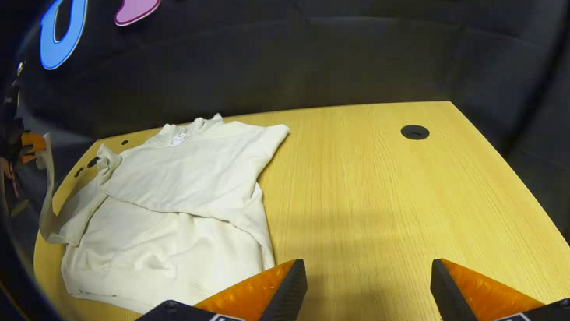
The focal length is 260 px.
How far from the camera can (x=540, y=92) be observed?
335 mm

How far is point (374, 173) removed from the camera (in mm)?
348

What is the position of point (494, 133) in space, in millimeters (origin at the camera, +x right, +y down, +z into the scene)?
(540, -84, 484)

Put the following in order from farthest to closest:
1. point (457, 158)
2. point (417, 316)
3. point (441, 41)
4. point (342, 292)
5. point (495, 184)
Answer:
point (441, 41) → point (457, 158) → point (495, 184) → point (342, 292) → point (417, 316)

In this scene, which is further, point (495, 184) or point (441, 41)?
point (441, 41)

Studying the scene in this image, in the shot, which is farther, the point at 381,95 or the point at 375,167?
the point at 381,95

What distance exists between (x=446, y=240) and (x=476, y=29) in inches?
18.50

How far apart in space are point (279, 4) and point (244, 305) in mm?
459

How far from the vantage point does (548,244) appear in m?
0.154

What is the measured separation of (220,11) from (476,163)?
21.26 inches

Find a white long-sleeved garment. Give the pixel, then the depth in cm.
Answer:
(174, 214), 34.2 cm

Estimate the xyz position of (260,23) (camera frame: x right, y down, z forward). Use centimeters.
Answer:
(-6.4, -27.5, 39.4)

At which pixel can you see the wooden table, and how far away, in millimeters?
[370,183], 332 millimeters

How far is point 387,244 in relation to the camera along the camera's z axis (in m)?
0.245

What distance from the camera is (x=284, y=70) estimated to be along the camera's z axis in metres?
0.480

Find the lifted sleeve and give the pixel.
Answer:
[58, 228]

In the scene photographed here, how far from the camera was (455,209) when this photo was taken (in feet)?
0.829

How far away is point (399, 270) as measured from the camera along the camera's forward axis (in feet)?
0.702

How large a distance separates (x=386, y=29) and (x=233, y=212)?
431mm

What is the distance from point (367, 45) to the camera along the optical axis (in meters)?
0.413
